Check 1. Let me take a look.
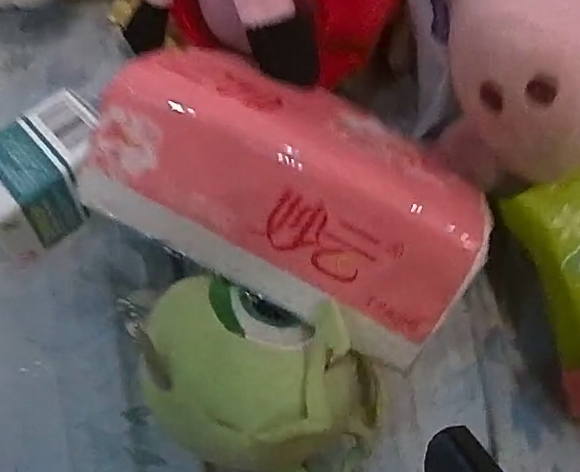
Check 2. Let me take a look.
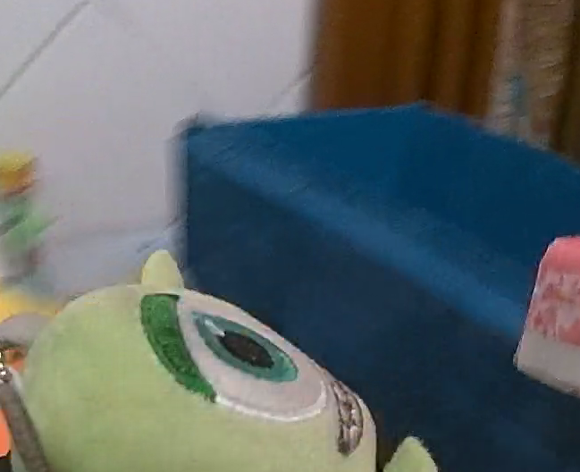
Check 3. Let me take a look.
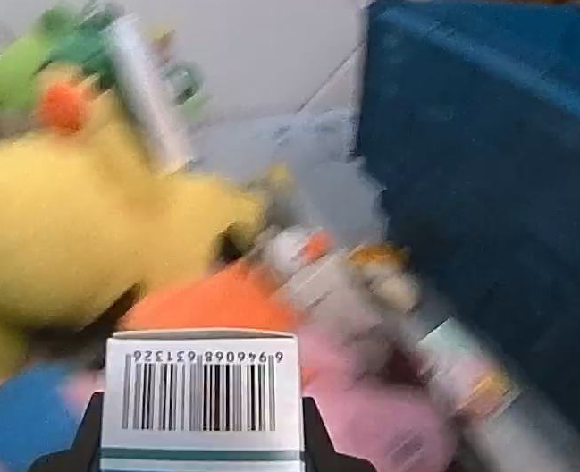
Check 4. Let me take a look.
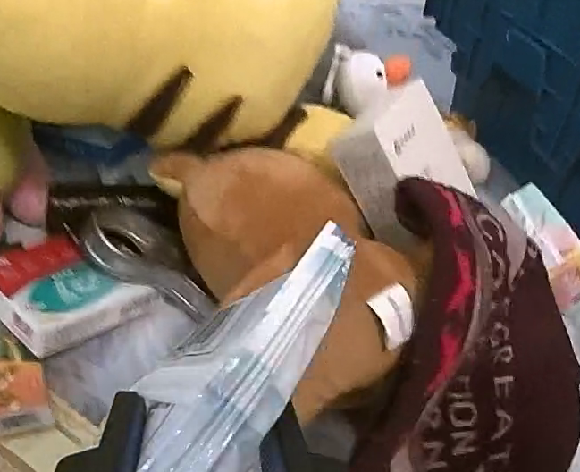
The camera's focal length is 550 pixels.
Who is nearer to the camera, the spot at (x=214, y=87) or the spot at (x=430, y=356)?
The spot at (x=430, y=356).
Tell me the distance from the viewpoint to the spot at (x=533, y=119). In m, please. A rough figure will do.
0.39 meters.
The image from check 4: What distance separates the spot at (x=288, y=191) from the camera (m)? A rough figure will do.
0.24 meters.
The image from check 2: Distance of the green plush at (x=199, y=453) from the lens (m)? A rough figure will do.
0.07 meters.
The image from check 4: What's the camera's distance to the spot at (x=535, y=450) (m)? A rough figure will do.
0.24 meters.
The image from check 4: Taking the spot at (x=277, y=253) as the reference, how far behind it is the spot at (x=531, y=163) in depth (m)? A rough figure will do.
0.19 meters.
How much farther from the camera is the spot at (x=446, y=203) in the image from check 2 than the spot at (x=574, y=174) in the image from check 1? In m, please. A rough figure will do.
0.62 meters.
